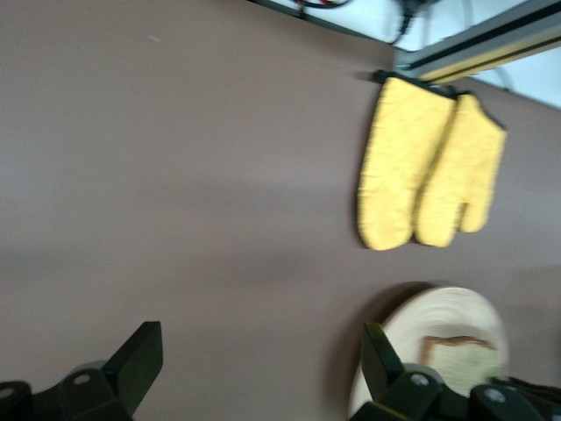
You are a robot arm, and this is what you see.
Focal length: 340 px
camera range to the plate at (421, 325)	52 cm
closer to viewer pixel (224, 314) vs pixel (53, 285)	pixel (53, 285)
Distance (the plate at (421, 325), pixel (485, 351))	16 cm
